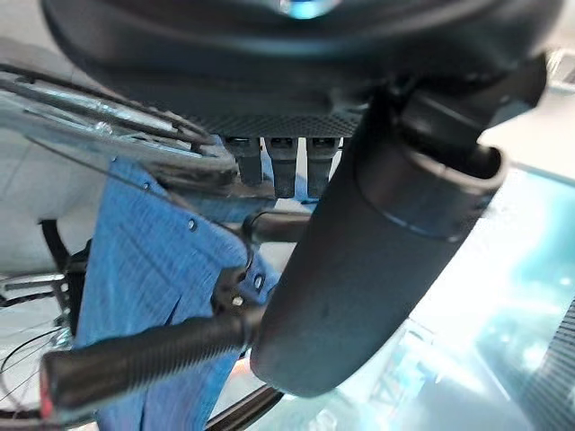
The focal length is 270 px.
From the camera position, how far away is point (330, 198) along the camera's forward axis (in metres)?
0.06

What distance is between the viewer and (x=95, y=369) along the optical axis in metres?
0.13

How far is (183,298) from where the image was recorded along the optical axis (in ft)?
1.11

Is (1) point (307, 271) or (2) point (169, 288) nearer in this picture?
(1) point (307, 271)

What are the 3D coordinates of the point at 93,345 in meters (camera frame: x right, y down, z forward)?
(-0.104, 0.061, 0.137)

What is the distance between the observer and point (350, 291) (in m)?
0.07

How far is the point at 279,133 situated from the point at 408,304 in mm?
61

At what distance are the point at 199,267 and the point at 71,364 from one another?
20.9cm

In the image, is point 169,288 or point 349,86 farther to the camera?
point 169,288

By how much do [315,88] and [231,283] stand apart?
0.20 meters

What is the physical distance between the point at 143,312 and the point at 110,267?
0.13 meters

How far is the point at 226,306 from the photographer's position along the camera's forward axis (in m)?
0.21

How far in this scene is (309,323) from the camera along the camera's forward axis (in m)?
0.07

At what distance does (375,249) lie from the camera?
0.199 ft

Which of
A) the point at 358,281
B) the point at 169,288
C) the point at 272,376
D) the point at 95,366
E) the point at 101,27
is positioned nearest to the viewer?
the point at 101,27

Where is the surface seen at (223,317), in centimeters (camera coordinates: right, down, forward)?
(-5.5, 6.6, 19.2)

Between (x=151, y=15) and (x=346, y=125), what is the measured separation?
0.175 ft

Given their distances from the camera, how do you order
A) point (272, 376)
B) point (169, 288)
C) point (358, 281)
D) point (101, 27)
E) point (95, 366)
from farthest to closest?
point (169, 288), point (95, 366), point (272, 376), point (358, 281), point (101, 27)

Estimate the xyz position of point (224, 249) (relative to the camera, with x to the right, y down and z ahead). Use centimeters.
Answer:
(-8.9, 2.9, 31.8)

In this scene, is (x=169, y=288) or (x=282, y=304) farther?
(x=169, y=288)

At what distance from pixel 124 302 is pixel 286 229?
0.27 m

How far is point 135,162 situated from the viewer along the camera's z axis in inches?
16.96

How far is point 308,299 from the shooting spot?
0.07 m
